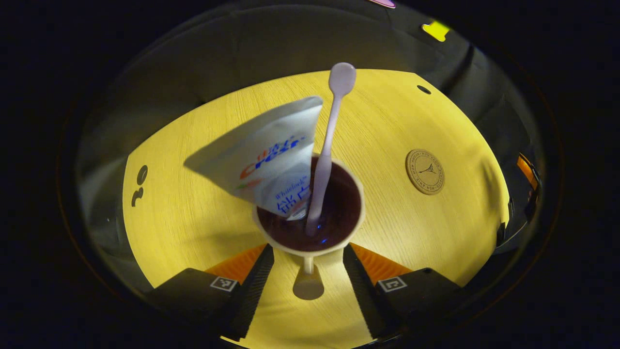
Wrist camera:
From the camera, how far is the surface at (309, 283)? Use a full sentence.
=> The camera is separated from the surface at (309, 283) by 83 mm.
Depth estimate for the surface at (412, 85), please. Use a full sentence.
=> In camera coordinates, the surface at (412, 85) has a depth of 339 mm.
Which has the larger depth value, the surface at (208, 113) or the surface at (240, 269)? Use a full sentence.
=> Comparing how far the surface at (208, 113) and the surface at (240, 269) are from the camera, the farther is the surface at (208, 113).
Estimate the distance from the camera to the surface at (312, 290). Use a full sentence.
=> From where the picture was taken, the surface at (312, 290) is about 81 mm away.
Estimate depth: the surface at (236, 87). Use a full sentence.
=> The distance from the camera to the surface at (236, 87) is 262 mm.
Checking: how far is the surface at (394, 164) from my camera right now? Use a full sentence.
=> The surface at (394, 164) lies at roughly 224 mm from the camera.
